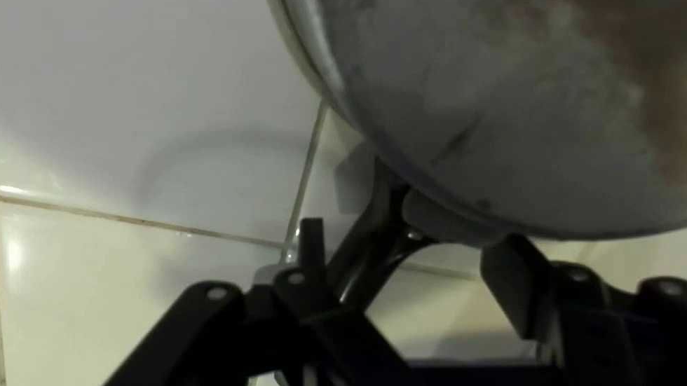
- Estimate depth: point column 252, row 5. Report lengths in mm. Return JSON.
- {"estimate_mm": 143}
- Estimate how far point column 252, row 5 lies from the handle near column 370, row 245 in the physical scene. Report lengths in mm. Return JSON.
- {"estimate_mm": 81}
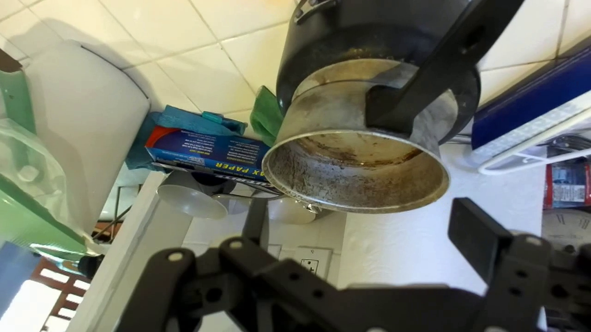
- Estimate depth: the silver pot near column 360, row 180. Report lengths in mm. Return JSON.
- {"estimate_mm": 371}
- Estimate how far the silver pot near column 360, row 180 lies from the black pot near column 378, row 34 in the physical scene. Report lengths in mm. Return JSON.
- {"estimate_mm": 170}
